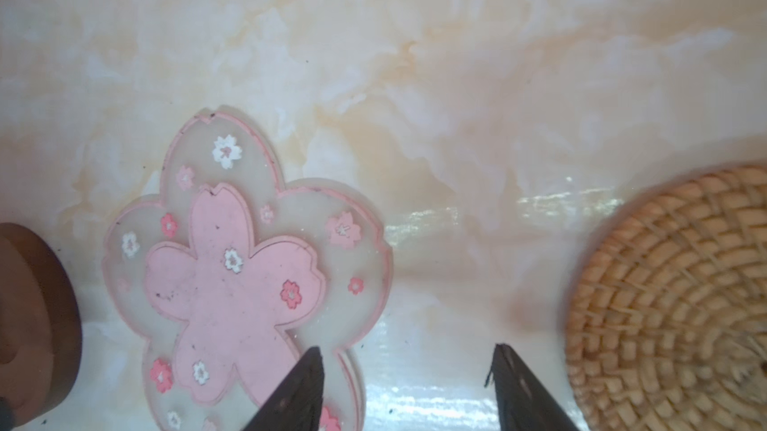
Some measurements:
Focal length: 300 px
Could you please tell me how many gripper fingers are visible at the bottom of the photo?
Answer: Two
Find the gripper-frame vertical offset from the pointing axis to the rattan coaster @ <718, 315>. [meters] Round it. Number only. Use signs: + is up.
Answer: +0.02
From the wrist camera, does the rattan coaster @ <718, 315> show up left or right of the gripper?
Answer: right
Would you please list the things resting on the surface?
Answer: A flower-shaped coaster, a round woven mat and a rounded brown object
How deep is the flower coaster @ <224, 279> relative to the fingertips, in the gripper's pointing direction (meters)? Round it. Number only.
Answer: 0.04
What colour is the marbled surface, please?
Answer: Cream or beige
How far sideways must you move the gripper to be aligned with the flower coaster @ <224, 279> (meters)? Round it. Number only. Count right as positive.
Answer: -0.08
